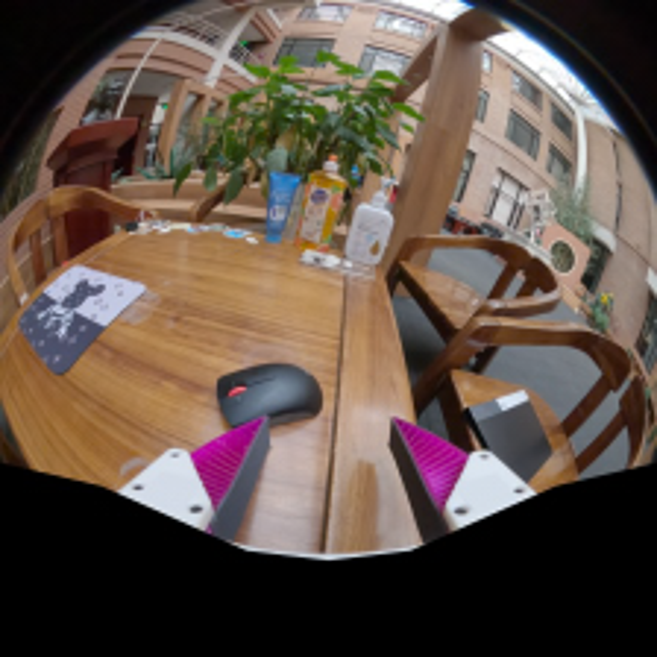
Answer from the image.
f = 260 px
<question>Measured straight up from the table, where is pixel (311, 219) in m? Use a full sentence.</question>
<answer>Pixel (311, 219) is 0.073 meters above the table.</answer>
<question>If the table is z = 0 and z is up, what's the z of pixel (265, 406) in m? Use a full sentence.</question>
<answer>Pixel (265, 406) is 0.020 meters above the table.</answer>
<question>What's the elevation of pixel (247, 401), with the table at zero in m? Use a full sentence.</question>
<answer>Relative to the table, the height of pixel (247, 401) is 0.020 meters.</answer>
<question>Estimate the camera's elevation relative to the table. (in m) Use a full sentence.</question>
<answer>The camera is 0.192 meters above the table.</answer>
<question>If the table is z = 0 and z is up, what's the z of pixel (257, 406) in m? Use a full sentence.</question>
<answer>Measured up from the table, pixel (257, 406) is at 0.019 meters.</answer>
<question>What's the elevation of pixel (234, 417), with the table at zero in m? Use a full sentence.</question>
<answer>Pixel (234, 417) is 0.015 meters above the table.</answer>
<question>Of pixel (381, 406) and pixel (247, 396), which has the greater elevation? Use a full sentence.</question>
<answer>The one that's higher is pixel (247, 396).</answer>
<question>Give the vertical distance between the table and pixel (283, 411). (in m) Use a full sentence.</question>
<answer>Relative to the table, the height of pixel (283, 411) is 0.016 meters.</answer>
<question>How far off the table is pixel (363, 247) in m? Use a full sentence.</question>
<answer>Measured up from the table, pixel (363, 247) is at 0.040 meters.</answer>
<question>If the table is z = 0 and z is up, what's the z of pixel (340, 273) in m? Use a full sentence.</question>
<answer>Relative to the table, the height of pixel (340, 273) is 0.000 meters.</answer>
